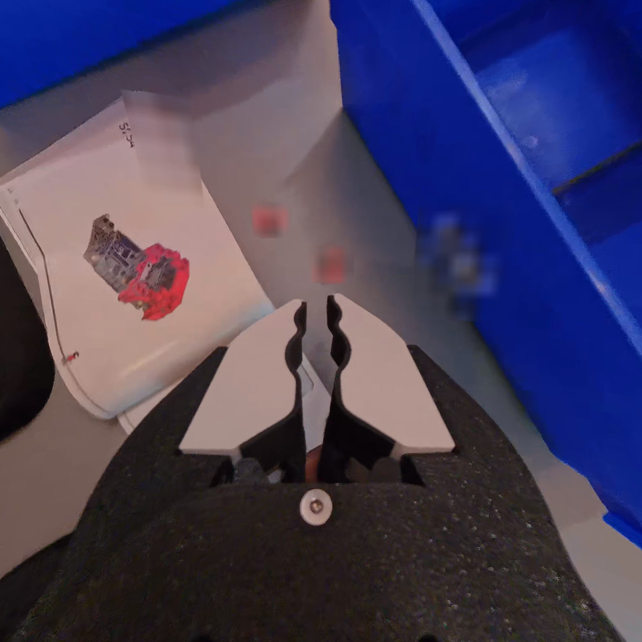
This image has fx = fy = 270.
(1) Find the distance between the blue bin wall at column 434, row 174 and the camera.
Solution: The camera is 12.1 cm from the blue bin wall at column 434, row 174.
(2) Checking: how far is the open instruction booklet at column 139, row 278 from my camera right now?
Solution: Close to 17.0 cm.
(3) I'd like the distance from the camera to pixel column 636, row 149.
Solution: Looks like 16.9 cm.
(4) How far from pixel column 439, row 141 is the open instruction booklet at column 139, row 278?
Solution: Around 17.9 cm.
